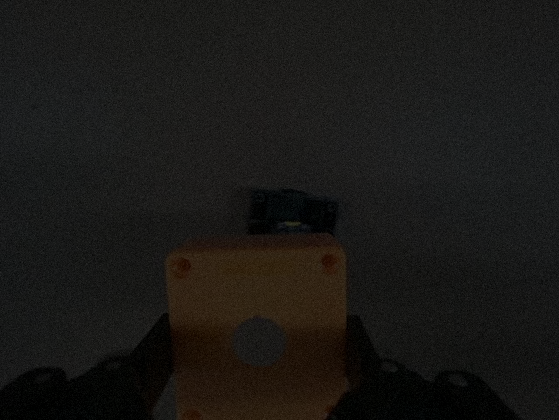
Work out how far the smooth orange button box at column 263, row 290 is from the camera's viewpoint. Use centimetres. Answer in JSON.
{"answer_cm": 13.2}

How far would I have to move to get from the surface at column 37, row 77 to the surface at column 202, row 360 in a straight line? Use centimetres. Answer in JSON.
{"answer_cm": 25.2}

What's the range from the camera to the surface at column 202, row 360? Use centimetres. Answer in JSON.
{"answer_cm": 13.4}

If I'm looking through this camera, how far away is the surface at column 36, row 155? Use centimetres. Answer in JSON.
{"answer_cm": 26.1}

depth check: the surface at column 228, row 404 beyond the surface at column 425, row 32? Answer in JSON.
{"answer": false}

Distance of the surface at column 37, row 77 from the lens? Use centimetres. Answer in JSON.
{"answer_cm": 25.3}

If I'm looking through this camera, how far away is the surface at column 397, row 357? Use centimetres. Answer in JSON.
{"answer_cm": 32.1}

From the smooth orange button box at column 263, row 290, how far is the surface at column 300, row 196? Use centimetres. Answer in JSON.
{"answer_cm": 14.2}

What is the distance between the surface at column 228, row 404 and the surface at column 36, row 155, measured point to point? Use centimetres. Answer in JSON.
{"answer_cm": 24.3}

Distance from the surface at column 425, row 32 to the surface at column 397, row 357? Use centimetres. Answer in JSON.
{"answer_cm": 29.1}

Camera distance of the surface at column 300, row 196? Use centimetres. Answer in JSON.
{"answer_cm": 26.5}

